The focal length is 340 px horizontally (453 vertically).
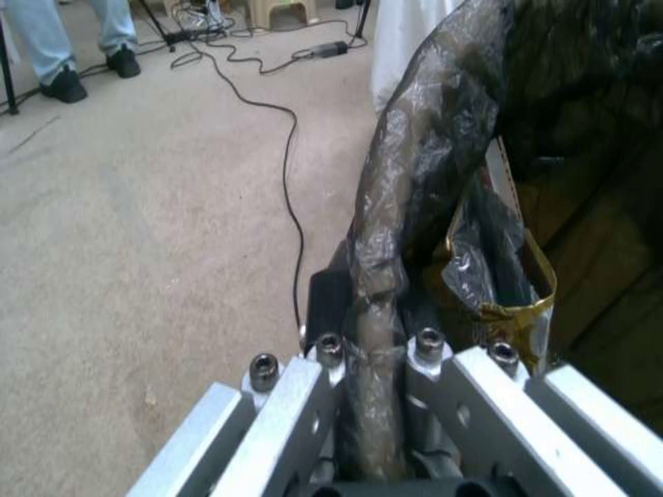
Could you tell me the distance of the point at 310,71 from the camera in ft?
4.60

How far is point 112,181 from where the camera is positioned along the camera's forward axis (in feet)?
3.00

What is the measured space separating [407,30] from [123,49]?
1290 mm

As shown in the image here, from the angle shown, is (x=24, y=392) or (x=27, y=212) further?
(x=27, y=212)

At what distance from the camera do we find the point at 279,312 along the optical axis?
0.62 meters

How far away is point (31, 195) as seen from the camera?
0.88 metres

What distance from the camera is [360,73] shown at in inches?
53.92

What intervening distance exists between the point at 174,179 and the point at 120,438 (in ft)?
1.86

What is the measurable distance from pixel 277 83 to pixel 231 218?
67.8cm

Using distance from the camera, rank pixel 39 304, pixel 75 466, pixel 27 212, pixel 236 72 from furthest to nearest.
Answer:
pixel 236 72, pixel 27 212, pixel 39 304, pixel 75 466

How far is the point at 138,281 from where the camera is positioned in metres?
0.68

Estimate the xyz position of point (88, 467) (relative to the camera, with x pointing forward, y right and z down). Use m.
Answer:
(0.454, -0.326, 0.218)

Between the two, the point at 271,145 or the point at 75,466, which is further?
the point at 271,145

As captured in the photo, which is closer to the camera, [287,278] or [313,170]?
[287,278]

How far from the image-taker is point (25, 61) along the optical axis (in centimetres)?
149.1

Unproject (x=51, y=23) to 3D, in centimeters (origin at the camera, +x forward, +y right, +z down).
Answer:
(116.6, -96.8, -59.6)

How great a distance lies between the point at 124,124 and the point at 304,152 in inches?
25.23

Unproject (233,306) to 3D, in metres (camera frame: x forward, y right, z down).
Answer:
(0.635, -0.181, 0.077)

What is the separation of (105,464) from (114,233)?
45.0cm

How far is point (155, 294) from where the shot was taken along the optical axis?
25.95 inches

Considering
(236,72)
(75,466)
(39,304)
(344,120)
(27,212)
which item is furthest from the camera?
(236,72)

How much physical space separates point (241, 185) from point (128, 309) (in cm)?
36.2

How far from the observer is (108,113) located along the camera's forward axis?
118.7 cm
